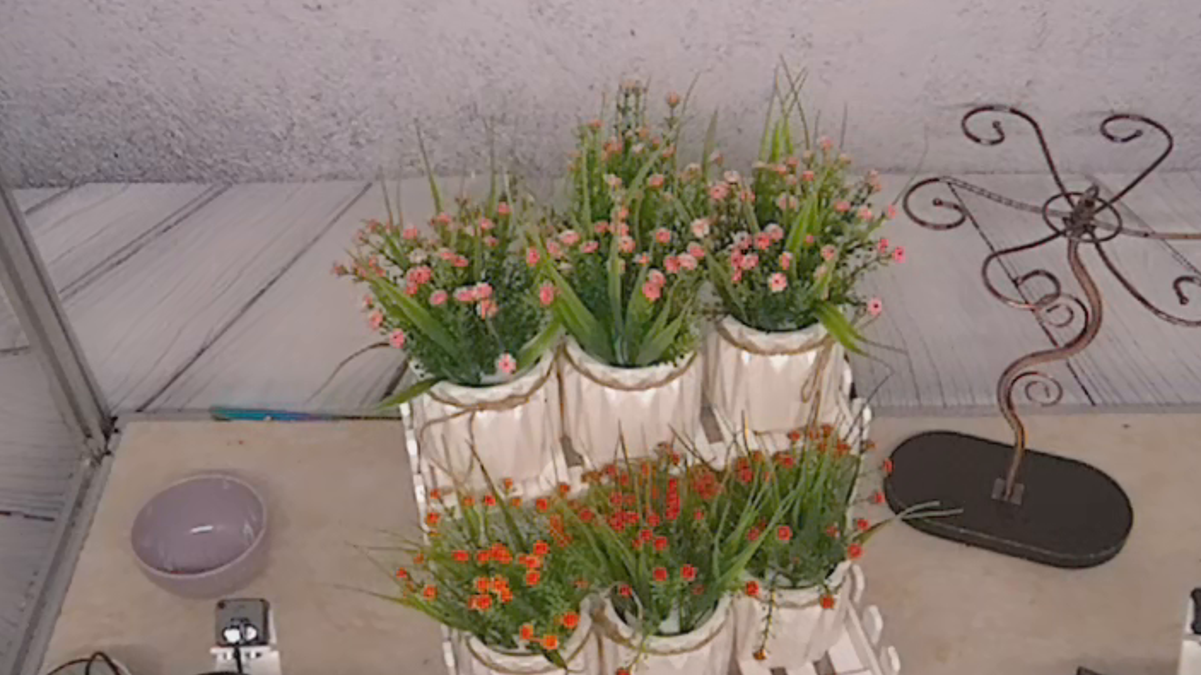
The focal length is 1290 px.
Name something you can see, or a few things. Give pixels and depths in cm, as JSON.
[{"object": "orange flower potted plant", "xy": [508, 571], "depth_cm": 75.8}, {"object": "red flower plant near stand", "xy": [658, 542], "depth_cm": 76.6}, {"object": "red flower potted plant", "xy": [795, 593], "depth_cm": 83.2}, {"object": "bronze wire scroll stand", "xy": [976, 494], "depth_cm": 114.1}, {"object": "purple ceramic bowl", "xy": [199, 537], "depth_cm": 111.6}]
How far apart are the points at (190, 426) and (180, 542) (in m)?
0.20
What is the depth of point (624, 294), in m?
0.72
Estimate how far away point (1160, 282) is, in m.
0.86
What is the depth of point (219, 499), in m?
1.08
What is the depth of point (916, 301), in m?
1.18
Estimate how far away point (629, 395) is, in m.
0.77
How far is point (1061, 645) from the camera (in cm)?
107.0
